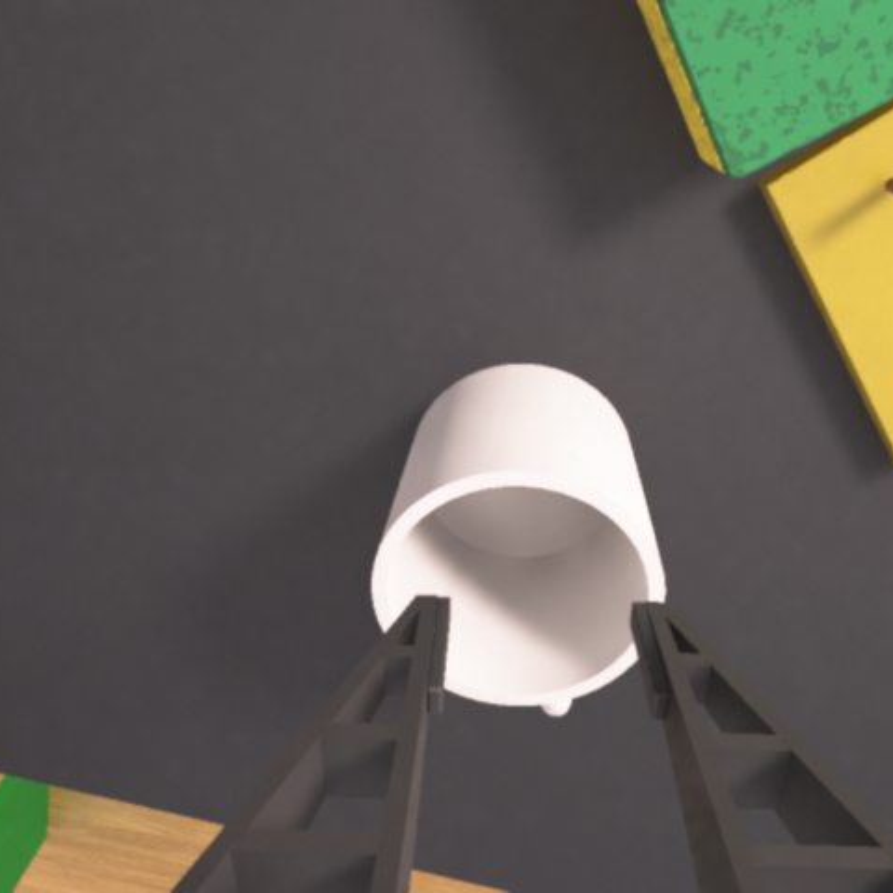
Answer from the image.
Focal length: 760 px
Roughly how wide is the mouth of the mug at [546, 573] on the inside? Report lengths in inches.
3.1
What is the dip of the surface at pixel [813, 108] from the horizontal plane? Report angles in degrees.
0
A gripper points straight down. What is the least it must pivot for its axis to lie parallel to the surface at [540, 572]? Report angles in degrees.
1
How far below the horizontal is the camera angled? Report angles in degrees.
62
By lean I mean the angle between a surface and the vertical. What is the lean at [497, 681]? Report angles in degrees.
0
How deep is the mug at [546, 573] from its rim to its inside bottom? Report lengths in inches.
3.0
